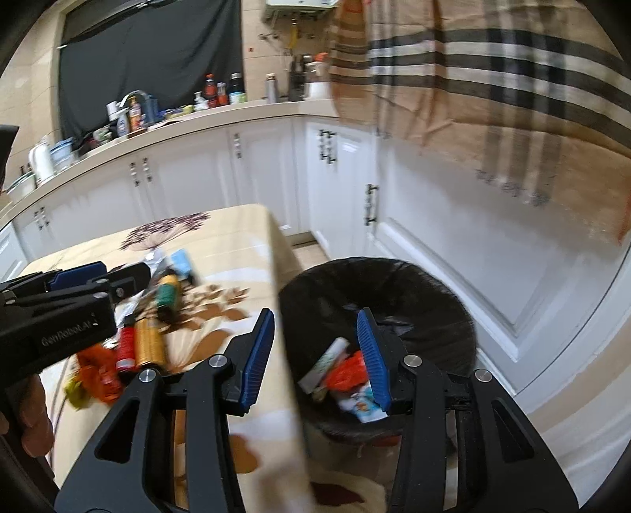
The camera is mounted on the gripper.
> I'd like the distance from the camera to the orange bag at (348, 369). [centimetres] Number only.
31
> For this image, determine the depth of the black-lined bin at (433, 300). [centimetres] Number only.
33
> Which is the more distant of pixel (413, 141) and pixel (276, 131)?
pixel (276, 131)
> Could you check if the white tube at (323, 367) is closer to the camera than 15 centimeters?
no
> Do you think pixel (444, 315) or pixel (170, 104) is closer to the camera?
pixel (444, 315)
> what is distance of pixel (217, 324) to the camera
[centimetres] Number only.
19
